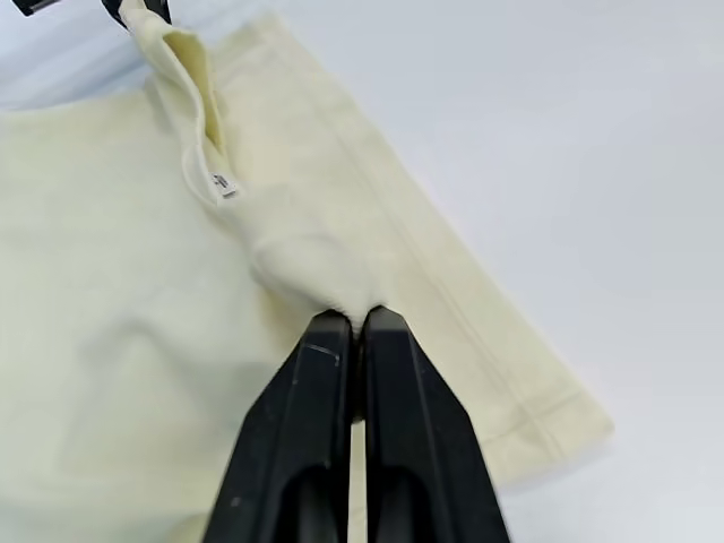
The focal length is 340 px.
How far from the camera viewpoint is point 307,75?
22.8cm

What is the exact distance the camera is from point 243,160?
0.203 m

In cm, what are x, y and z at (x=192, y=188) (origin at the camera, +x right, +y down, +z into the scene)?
(-9.9, -5.9, 20.1)

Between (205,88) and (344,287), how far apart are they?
0.186 metres

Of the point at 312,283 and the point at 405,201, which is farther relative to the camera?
the point at 405,201

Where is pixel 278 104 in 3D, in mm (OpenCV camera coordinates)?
(-52, -118, 219)

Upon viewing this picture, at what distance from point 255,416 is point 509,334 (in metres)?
0.108

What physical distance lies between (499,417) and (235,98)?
239 millimetres

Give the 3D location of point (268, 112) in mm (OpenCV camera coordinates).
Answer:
(-58, -112, 217)

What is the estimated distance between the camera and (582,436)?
11.3cm

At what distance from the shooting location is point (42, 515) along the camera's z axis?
14.1cm

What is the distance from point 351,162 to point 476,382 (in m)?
0.129

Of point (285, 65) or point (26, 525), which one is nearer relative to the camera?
point (26, 525)

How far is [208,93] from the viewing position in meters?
0.212

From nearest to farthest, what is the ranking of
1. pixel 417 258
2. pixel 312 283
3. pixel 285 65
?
pixel 312 283, pixel 417 258, pixel 285 65

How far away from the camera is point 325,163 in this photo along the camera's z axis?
0.190 metres

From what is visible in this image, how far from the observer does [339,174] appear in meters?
0.184

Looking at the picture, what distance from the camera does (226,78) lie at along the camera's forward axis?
236mm

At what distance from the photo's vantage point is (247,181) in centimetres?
19.4

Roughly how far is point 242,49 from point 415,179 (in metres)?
0.182

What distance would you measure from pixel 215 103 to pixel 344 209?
0.122m

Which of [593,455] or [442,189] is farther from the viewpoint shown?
[442,189]

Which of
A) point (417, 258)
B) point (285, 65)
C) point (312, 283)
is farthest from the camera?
point (285, 65)
